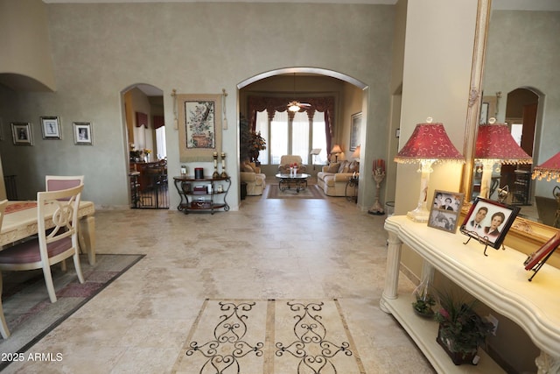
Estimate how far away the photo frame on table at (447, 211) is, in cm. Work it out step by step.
Edges: (449, 191), (440, 230)
Real span ≈ 27.5 cm
Span in pixels = sqrt((449 - 440)^2 + (230 - 191)^2) = 40 px
Focal length ≈ 280 px
Distance = focal length * real span / span in pixels = 280 * 27.5 / 40 = 192.5 cm
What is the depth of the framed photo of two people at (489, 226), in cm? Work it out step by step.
Edges: (498, 202), (478, 241)
Real span ≈ 25.5 cm
Span in pixels = sqrt((498 - 478)^2 + (241 - 202)^2) = 44 px
Distance = focal length * real span / span in pixels = 280 * 25.5 / 44 = 162.3 cm
